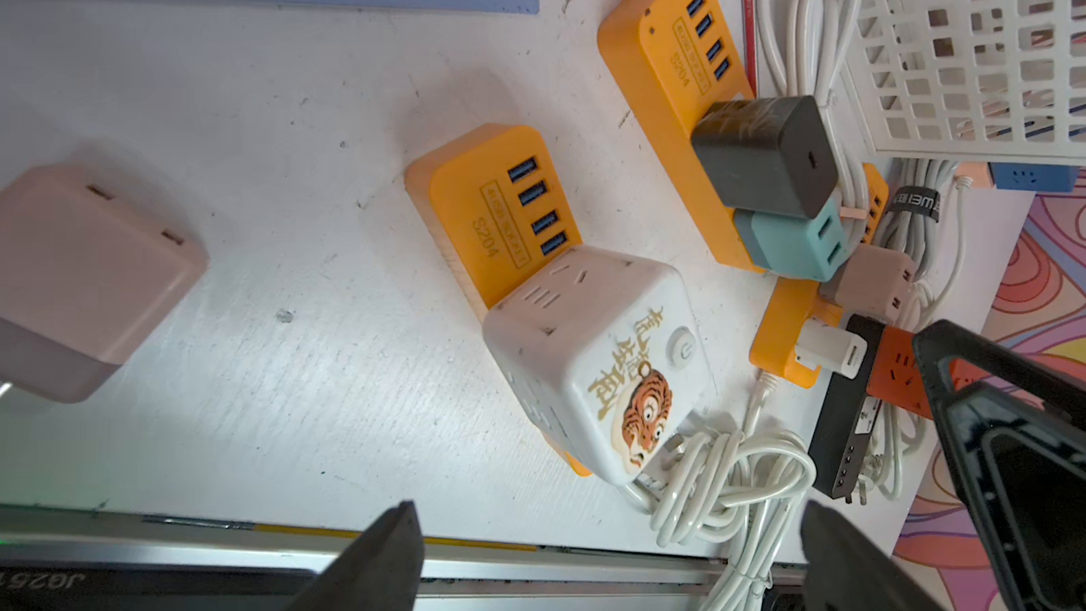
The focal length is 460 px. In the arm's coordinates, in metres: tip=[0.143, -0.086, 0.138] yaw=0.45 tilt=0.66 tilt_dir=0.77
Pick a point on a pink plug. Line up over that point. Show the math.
Pink plug: pixel (66, 274)
Going straight down, the gripper lands at: (424, 328)
Gap right in the image ≈ -0.090 m
Gap up in the image ≈ 0.043 m
Image right, in the arm's axes = (cos(yaw), sin(yaw)) = (cos(0.45), sin(0.45)) = (0.900, 0.435)
Image up, in the arm's axes = (-sin(yaw), cos(yaw)) = (-0.435, 0.900)
Move = gap right × image right + gap up × image up = -0.090 × (0.900, 0.435) + 0.043 × (-0.435, 0.900) = (-0.100, 0.000) m
Target = tip + move = (0.143, -0.086) + (-0.100, 0.000) = (0.043, -0.086) m
Distance to move = √((-0.100)² + 0.000²) = 0.100 m
Lined up to begin with (within 0.02 m)? 0.100 ≥ 0.02, so no
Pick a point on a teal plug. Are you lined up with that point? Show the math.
Teal plug: pixel (792, 243)
Going straight down, the gripper lands at: (424, 328)
Gap right in the image ≈ 0.163 m
Gap up in the image ≈ 0.025 m
Image right, in the arm's axes = (cos(yaw), sin(yaw)) = (cos(0.45), sin(0.45)) = (0.900, 0.435)
Image up, in the arm's axes = (-sin(yaw), cos(yaw)) = (-0.435, 0.900)
Move = gap right × image right + gap up × image up = 0.163 × (0.900, 0.435) + 0.025 × (-0.435, 0.900) = (0.136, 0.093) m
Target = tip + move = (0.143, -0.086) + (0.136, 0.093) = (0.279, 0.007) m
Distance to move = √(0.136² + 0.093²) = 0.165 m
Lined up (within 0.02 m)? 0.165 ≥ 0.02, so no
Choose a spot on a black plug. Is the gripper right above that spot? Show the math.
Black plug: pixel (765, 155)
Going straight down, the gripper lands at: (424, 328)
Gap right in the image ≈ 0.130 m
Gap up in the image ≈ 0.066 m
Image right, in the arm's axes = (cos(yaw), sin(yaw)) = (cos(0.45), sin(0.45)) = (0.900, 0.435)
Image up, in the arm's axes = (-sin(yaw), cos(yaw)) = (-0.435, 0.900)
Move = gap right × image right + gap up × image up = 0.130 × (0.900, 0.435) + 0.066 × (-0.435, 0.900) = (0.088, 0.116) m
Target = tip + move = (0.143, -0.086) + (0.088, 0.116) = (0.231, 0.030) m
Distance to move = √(0.088² + 0.116²) = 0.146 m
Lined up (within 0.02 m)? 0.146 ≥ 0.02, so no
